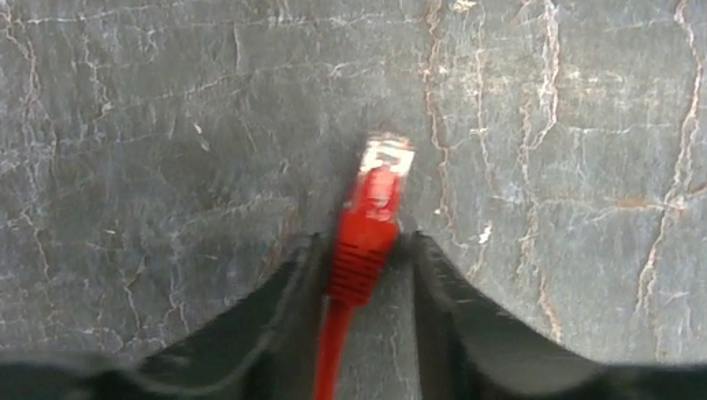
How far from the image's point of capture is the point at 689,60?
0.15m

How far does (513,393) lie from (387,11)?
0.12 m

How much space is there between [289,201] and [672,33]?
111 millimetres

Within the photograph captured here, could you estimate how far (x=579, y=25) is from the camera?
0.15 metres

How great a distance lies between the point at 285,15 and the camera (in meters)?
0.15

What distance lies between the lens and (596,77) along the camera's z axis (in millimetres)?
153

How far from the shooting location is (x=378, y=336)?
15.7 centimetres

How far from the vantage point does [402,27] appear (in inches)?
5.89

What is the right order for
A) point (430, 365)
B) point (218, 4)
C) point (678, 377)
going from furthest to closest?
point (218, 4)
point (430, 365)
point (678, 377)

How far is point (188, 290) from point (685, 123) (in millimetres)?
139

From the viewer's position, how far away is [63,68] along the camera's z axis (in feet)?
0.48

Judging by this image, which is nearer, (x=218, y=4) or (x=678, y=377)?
(x=678, y=377)

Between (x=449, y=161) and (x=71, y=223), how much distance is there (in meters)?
0.10

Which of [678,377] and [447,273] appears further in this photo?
[447,273]

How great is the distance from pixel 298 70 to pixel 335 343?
7.1cm

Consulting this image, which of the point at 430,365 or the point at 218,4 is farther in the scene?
the point at 218,4

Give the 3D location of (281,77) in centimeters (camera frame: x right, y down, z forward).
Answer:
(-1.8, -3.1, 15.0)

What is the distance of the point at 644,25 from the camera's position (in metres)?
0.15

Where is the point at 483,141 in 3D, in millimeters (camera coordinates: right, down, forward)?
(34, -15, 153)

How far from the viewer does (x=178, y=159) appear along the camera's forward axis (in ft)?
0.49

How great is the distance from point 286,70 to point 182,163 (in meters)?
0.04

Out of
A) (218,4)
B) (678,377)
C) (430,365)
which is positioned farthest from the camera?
(218,4)

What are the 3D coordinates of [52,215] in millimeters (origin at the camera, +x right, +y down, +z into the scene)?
(-75, 4, 151)
